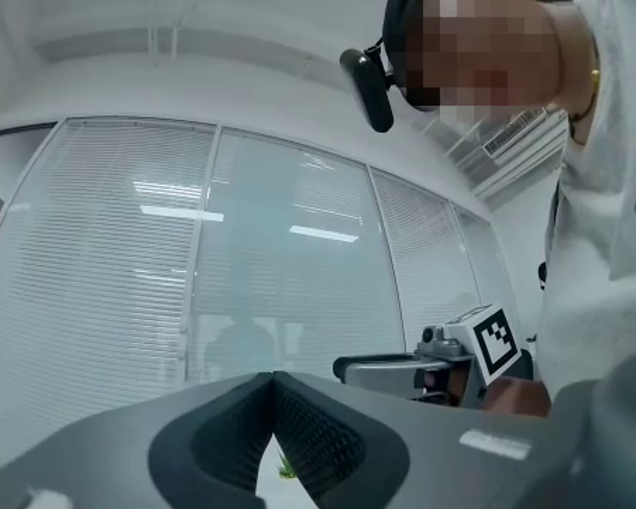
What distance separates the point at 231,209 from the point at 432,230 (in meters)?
1.556

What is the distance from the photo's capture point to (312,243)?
43.06 inches

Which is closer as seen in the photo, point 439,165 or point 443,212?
point 443,212

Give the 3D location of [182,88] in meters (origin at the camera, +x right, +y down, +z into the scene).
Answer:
(-0.952, -1.297, 1.178)

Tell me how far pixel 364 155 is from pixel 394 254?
882 mm

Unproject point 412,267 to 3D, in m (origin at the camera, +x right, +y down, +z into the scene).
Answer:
(0.632, 0.079, 1.403)

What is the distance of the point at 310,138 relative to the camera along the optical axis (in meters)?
1.483

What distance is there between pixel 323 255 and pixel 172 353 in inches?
32.05

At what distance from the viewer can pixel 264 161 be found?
3.902ft

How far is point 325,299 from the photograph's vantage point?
0.996m

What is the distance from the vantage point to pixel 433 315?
1333mm

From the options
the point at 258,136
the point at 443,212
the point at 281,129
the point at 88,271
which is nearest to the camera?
the point at 88,271

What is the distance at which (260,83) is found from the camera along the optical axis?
157.2cm

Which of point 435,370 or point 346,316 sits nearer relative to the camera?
point 435,370

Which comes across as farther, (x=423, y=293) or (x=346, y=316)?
(x=423, y=293)

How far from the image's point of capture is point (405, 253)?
4.668 ft

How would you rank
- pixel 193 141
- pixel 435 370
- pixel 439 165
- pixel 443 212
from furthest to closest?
pixel 439 165 > pixel 443 212 > pixel 193 141 > pixel 435 370

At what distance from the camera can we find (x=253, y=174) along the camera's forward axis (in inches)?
43.79

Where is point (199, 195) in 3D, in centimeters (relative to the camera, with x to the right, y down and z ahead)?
(-56.8, -30.1, 91.9)

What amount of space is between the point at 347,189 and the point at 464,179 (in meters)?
2.379

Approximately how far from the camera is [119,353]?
515 mm

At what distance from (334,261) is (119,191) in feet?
3.774

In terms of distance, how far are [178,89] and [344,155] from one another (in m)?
1.359
